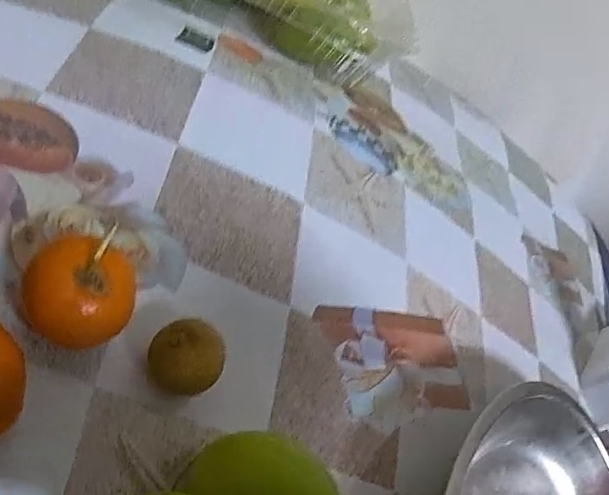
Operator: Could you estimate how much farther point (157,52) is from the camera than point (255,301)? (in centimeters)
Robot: 5.3
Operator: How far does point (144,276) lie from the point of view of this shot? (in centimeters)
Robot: 18.9
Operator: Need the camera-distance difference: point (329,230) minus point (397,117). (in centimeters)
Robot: -11.7
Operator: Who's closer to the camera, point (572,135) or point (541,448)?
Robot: point (541,448)
